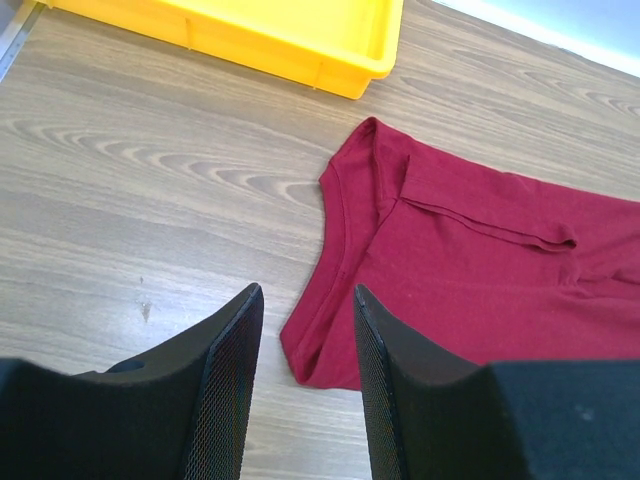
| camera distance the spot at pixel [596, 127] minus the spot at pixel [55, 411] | 44.4 centimeters |
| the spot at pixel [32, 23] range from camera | 35.4 centimeters |
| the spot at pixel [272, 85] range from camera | 39.1 centimeters |
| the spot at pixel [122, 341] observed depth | 28.8 centimeters |
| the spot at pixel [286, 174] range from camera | 36.3 centimeters |
